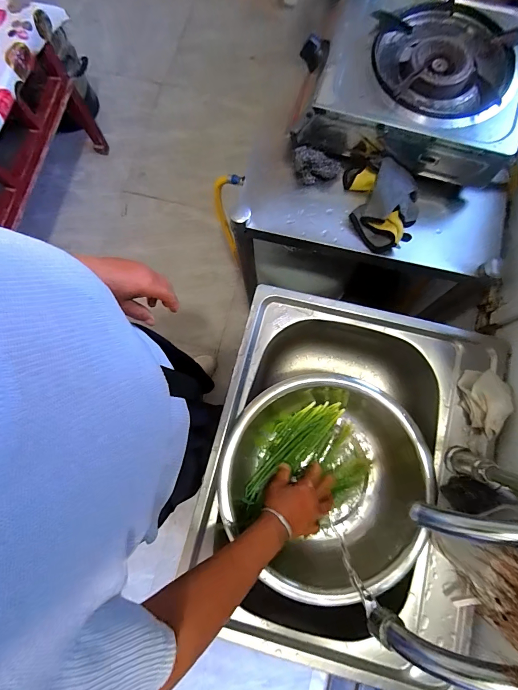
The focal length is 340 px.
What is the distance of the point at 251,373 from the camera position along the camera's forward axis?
57.9cm

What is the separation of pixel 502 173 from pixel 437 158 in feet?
0.51

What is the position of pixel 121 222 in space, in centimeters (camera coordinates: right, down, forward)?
(-60.0, -53.5, 152.8)

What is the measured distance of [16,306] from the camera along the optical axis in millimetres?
223

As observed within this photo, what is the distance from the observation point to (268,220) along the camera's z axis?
0.63m

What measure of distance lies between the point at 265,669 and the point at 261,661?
0.107 ft

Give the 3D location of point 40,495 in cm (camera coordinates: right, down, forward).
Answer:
(-11.8, 8.2, 18.8)

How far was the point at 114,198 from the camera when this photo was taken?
155.7 centimetres

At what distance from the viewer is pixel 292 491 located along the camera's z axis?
526mm

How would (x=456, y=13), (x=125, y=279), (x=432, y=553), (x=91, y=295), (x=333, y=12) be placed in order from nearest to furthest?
(x=91, y=295) → (x=125, y=279) → (x=432, y=553) → (x=456, y=13) → (x=333, y=12)

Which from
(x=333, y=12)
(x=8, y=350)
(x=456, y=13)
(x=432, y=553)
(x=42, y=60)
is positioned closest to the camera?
(x=8, y=350)

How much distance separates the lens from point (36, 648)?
0.18 metres

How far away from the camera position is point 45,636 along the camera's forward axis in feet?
0.60

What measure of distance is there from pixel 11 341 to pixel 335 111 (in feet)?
1.88

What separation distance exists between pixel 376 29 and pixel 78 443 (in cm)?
75.7

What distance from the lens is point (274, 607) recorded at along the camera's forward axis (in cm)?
52.7

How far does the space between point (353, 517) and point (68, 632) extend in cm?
49.9

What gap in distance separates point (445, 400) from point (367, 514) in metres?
0.24

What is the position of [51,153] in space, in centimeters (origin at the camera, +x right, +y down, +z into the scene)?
(-93.1, -86.0, 159.2)

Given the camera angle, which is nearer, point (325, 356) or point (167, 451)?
point (167, 451)

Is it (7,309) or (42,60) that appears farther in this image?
(42,60)

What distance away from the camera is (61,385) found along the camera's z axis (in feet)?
0.73

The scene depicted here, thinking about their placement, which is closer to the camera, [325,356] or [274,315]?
[274,315]
